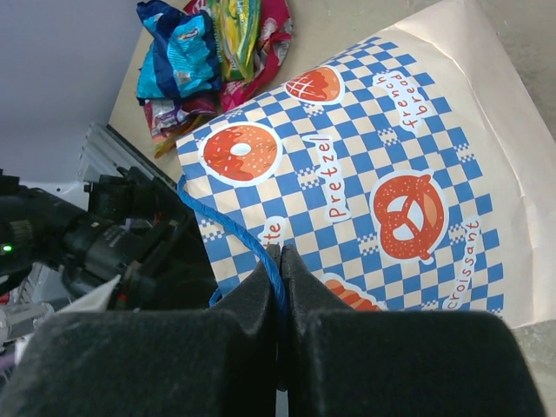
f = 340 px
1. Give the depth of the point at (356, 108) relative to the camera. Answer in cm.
That's 21.3 centimeters.
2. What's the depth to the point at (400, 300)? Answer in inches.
About 7.8 inches from the camera.
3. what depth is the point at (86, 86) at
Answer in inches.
Looks like 29.2 inches.
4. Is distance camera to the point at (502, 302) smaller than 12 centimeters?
nope
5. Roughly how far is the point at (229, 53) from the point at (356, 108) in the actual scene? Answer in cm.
I'd say 39.1 centimeters.
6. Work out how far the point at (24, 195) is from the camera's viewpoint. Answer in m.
Estimated at 0.269 meters.
